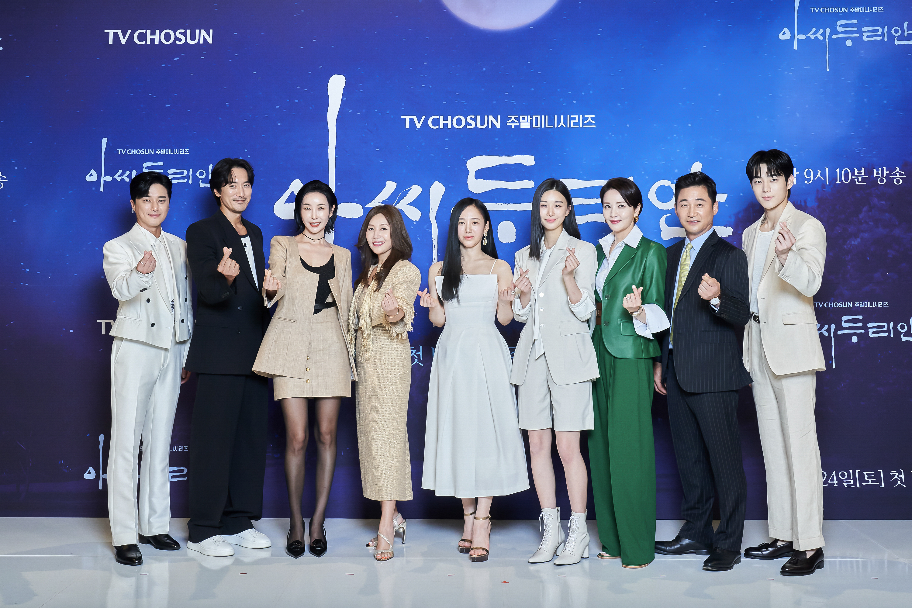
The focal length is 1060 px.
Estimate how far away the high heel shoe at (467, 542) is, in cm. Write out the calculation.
Edge pixels: (468, 513), (463, 553)
Physical span parallel to the image plane: about 19.8 cm
Span in pixels = sqrt((468 - 463)^2 + (553 - 513)^2) = 40 px
Distance = focal length * physical span / span in pixels = 1060 * 19.8 / 40 = 524.7 cm
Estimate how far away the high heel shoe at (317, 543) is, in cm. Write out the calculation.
Edge pixels: (322, 524), (322, 556)
Physical span parallel to the image plane: about 15.0 cm
Span in pixels = 556 - 524 = 32 px
Distance = focal length * physical span / span in pixels = 1060 * 15.0 / 32 = 496.9 cm
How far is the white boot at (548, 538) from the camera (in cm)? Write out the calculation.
Edge pixels: (557, 506), (543, 562)
Physical span parallel to the image plane: about 26.7 cm
Span in pixels = sqrt((557 - 543)^2 + (562 - 506)^2) = 58 px
Distance = focal length * physical span / span in pixels = 1060 * 26.7 / 58 = 488.0 cm
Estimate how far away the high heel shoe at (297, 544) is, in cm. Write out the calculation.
Edge pixels: (290, 523), (289, 555)
Physical span parallel to the image plane: about 15.6 cm
Span in pixels = sqrt((290 - 289)^2 + (555 - 523)^2) = 32 px
Distance = focal length * physical span / span in pixels = 1060 * 15.6 / 32 = 516.8 cm
